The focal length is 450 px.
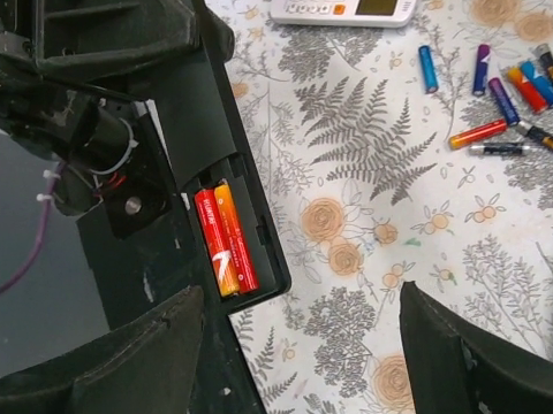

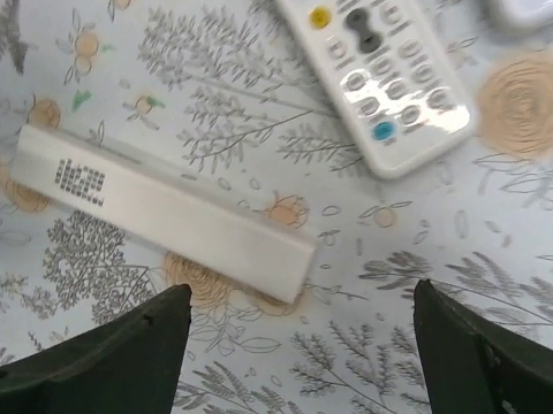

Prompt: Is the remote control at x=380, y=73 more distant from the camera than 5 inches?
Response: yes

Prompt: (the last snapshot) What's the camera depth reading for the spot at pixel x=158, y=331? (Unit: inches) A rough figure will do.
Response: The camera sees the spot at pixel x=158, y=331 at a depth of 5 inches.

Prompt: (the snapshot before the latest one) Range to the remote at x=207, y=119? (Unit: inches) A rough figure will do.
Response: Relative to the camera, the remote at x=207, y=119 sits at a depth of 7 inches.

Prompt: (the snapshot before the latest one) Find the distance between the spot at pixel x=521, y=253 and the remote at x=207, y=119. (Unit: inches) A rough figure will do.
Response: The direct distance between the spot at pixel x=521, y=253 and the remote at x=207, y=119 works out to 10 inches.

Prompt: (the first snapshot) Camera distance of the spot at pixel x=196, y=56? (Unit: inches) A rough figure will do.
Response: The camera sees the spot at pixel x=196, y=56 at a depth of 7 inches.

